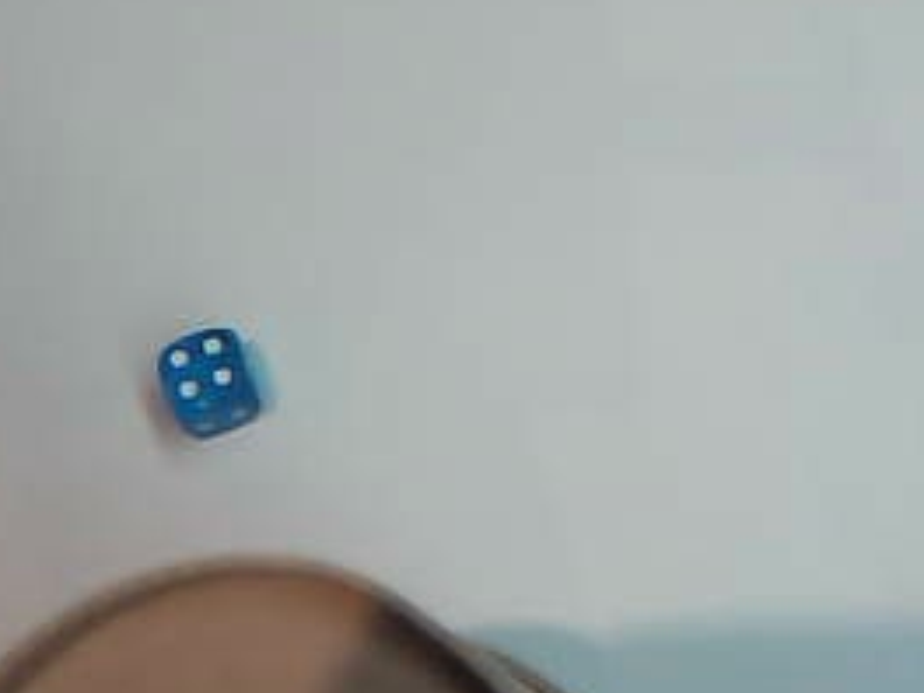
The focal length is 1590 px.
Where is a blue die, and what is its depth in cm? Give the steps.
Pixel: (211, 390)
Endpoints: (191, 332), (224, 428)
Size in pixels = √((224 − 191)² + (428 − 332)²) = 102 px
True size ≈ 1.4 cm
Distance = focal length × true size / size in pixels = 1590 × 1.4 / 102 = 21.8 cm
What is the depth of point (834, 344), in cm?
22.8
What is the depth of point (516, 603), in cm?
21.5
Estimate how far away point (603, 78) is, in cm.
24.8
